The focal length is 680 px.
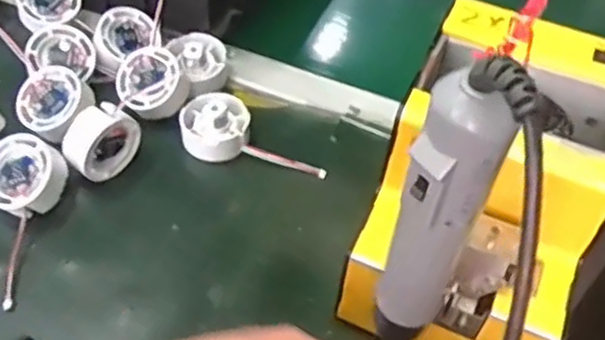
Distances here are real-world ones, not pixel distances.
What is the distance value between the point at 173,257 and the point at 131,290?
0.122 feet

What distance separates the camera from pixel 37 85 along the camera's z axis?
0.533 meters

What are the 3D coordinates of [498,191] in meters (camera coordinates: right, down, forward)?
(0.106, 0.012, 0.370)

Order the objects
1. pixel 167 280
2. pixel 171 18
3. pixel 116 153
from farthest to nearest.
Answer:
pixel 171 18, pixel 116 153, pixel 167 280

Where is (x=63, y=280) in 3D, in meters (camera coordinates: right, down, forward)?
(-0.159, 0.073, 0.448)

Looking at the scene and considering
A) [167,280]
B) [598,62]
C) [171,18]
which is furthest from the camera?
[171,18]

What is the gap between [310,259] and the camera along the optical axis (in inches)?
18.63

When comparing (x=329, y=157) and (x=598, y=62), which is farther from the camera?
(x=329, y=157)

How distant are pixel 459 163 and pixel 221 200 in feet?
0.991

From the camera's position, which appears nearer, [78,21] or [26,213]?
[26,213]

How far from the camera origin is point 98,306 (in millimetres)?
437

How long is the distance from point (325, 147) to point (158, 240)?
162 millimetres

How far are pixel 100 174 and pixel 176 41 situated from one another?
14.5 centimetres

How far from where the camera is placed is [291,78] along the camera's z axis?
0.620m

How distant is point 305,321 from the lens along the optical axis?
445mm

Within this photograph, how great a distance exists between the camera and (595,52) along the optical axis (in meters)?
0.413

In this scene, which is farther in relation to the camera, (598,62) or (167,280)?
(167,280)

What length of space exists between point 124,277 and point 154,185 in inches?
3.76

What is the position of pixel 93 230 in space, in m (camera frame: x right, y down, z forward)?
(-0.146, 0.042, 0.471)

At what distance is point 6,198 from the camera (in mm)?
477

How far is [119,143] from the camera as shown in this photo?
1.666 ft

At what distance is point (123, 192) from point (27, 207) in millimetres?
71

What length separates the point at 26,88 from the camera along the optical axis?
0.535m
